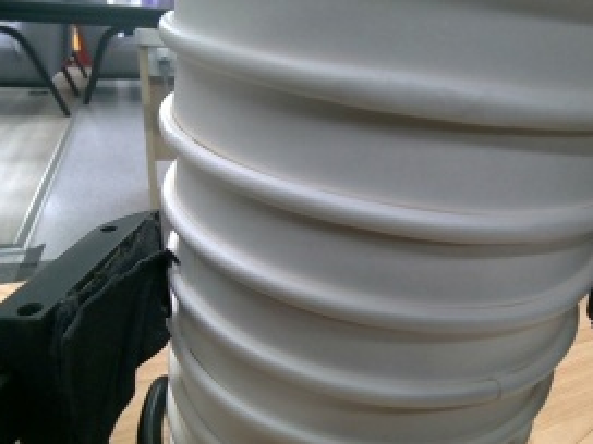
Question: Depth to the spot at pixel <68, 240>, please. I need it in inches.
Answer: 67.9 in from the camera.

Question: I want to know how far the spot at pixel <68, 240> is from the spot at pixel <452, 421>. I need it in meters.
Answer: About 1.852 m, straight-line.

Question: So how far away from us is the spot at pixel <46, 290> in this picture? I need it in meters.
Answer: Looks like 0.069 m.

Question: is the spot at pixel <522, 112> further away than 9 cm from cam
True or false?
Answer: False.

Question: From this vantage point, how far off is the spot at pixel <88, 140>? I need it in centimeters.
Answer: About 267.2 cm.

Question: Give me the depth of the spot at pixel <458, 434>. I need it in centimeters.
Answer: Around 6.6 cm.

